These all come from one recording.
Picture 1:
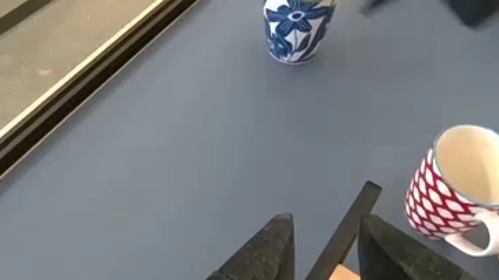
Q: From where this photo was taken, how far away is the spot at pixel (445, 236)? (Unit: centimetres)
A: 42.1 centimetres
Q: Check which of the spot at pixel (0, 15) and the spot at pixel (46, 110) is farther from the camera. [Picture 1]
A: The spot at pixel (0, 15)
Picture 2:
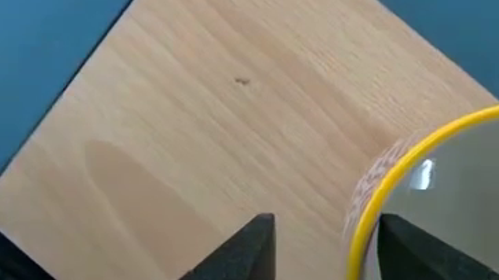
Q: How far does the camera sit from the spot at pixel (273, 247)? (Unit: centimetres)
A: 9.2 centimetres
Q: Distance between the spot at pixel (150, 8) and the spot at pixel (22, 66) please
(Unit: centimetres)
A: 11.3 centimetres
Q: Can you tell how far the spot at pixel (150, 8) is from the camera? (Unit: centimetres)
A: 21.3 centimetres
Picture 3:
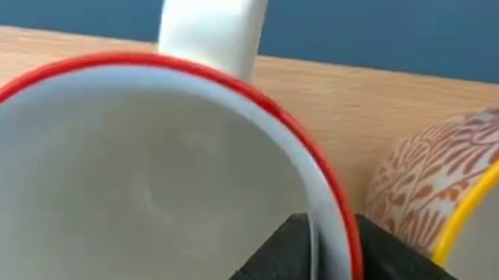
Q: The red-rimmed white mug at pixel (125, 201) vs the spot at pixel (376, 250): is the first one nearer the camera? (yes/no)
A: No
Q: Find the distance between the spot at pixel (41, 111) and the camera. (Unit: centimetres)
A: 10.6 centimetres
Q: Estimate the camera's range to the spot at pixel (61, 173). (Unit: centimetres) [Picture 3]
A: 12.5 centimetres
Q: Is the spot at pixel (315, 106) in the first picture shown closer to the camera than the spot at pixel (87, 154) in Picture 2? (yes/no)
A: No
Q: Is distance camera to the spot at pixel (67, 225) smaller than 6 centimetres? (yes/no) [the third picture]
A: No
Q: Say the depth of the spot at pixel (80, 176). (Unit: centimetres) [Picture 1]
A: 47.1 centimetres
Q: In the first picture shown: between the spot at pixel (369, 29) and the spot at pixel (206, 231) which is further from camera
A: The spot at pixel (369, 29)
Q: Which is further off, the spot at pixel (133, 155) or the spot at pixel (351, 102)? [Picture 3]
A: The spot at pixel (351, 102)
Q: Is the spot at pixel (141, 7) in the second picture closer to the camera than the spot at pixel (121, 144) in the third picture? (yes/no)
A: No
